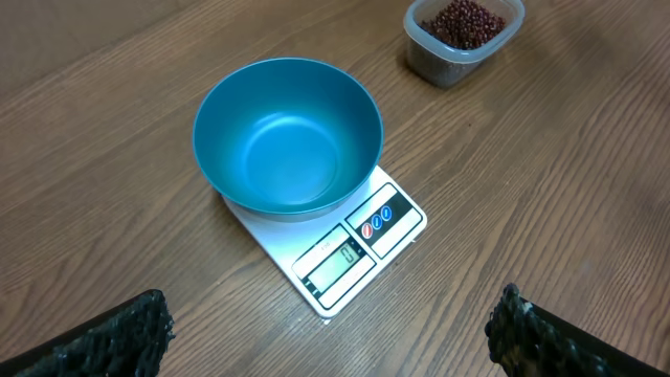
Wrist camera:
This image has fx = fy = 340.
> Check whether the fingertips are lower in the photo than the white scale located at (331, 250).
Yes.
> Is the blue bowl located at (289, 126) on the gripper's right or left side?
Easy: left.
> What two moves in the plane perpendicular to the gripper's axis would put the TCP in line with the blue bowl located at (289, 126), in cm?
The alignment correction needed for the blue bowl located at (289, 126) in gripper coordinates is 5.2 cm left and 3.0 cm down.
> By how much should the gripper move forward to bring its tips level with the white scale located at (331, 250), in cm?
Still 20.6 cm.
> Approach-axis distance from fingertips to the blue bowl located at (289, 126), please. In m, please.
0.296 m forward.
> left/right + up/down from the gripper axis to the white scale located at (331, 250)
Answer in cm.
The gripper should go 0.5 cm left and 13.1 cm down.
